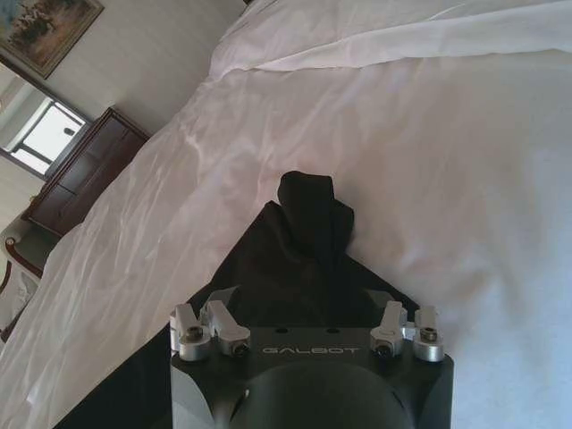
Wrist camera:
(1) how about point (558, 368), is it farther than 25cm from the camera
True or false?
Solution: false
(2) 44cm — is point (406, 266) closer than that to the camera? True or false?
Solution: true
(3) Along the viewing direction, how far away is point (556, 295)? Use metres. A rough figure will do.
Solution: 0.16m or so.
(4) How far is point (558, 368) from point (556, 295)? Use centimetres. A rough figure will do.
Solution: That's roughly 3cm.
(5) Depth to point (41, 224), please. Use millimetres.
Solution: The depth is 2904mm.
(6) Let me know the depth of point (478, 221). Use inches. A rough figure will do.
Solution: Roughly 8in.
